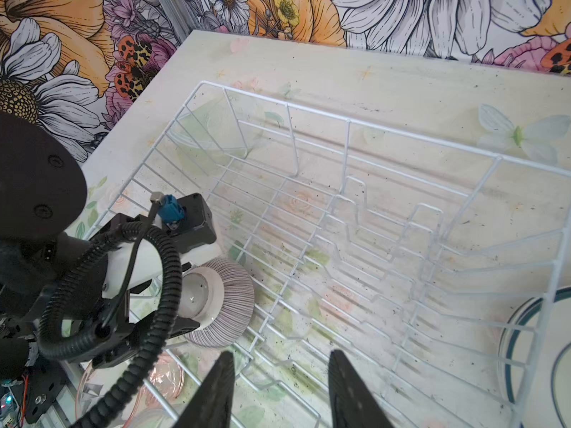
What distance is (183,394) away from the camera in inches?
12.06

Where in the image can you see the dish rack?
[349, 121]

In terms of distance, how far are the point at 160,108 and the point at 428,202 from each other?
0.597 metres

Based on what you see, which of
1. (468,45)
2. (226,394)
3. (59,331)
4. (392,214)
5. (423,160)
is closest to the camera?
(226,394)

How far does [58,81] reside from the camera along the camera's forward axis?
54.2 centimetres

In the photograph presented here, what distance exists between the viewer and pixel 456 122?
1.225ft

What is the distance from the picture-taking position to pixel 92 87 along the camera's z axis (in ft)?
1.960

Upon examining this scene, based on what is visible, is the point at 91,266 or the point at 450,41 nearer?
the point at 91,266

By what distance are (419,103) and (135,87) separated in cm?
71.1

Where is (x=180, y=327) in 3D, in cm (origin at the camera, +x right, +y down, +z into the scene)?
(-9.9, 10.1, 21.8)

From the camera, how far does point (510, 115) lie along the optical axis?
14.06 inches

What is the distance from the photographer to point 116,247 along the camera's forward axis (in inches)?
6.66

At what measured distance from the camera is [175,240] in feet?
0.564

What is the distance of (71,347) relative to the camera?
0.452 ft

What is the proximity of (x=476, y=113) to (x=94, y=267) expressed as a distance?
50.0 cm

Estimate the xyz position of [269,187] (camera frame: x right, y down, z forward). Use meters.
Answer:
(-0.029, -0.040, 0.406)

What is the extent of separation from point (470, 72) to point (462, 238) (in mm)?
272

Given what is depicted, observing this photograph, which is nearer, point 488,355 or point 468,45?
point 488,355
